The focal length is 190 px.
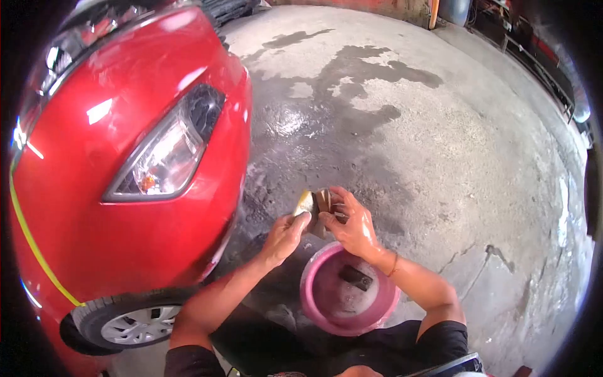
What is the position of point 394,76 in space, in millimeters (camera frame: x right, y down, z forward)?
(649, -859, 1121)

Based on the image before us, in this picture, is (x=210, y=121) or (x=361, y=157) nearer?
(x=210, y=121)

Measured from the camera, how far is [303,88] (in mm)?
1140

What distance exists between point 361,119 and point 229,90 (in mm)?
758

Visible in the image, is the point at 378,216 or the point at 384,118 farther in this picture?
the point at 384,118

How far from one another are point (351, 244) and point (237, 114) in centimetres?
40.1

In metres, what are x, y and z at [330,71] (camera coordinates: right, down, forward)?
(0.180, -0.904, 1.218)

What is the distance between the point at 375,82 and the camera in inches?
43.33

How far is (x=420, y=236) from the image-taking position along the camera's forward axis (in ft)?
2.264

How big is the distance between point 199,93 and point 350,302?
2.386ft

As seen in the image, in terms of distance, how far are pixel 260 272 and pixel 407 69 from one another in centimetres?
165.3

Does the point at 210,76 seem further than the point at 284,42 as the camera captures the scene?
No

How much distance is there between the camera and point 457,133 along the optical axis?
2.824 ft

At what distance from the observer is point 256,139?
1053 mm

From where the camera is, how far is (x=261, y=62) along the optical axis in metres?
1.406

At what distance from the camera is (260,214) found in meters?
0.841

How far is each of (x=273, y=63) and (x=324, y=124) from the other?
0.914m

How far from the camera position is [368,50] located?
4.325ft

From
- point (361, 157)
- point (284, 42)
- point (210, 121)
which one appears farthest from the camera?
point (284, 42)

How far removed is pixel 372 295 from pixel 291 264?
0.341m

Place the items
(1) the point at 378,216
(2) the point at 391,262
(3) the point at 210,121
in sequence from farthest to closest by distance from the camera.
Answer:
(1) the point at 378,216 > (3) the point at 210,121 > (2) the point at 391,262

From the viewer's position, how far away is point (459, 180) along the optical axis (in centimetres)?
75.2

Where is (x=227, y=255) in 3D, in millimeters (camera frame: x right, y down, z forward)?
(-364, 287, 811)
